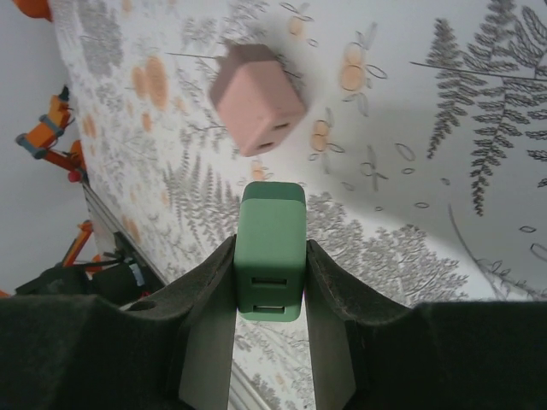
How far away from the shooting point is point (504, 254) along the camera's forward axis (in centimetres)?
12.2

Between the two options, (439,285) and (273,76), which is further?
(273,76)

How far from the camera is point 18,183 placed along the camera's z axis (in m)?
0.640

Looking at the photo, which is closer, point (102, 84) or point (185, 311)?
point (185, 311)

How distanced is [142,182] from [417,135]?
13.84 inches

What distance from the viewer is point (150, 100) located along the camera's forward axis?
1.060 feet

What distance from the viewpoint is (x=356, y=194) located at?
0.544ft

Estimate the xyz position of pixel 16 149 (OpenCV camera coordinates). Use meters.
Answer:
(-0.480, -0.100, 0.617)

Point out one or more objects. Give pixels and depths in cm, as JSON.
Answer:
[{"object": "pink plug", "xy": [256, 111], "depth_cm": 16.5}]

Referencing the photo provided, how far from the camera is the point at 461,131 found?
0.122 meters

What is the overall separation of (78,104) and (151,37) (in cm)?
34.6

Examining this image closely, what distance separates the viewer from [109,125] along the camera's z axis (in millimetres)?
446

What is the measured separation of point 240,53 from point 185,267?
269 mm

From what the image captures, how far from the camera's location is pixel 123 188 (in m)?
0.479

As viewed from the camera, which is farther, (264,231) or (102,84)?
(102,84)

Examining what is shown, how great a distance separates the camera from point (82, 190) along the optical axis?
2.385 ft

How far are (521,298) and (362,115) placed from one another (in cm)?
9.5

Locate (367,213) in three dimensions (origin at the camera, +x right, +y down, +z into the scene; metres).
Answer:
(0.045, 0.005, 0.164)
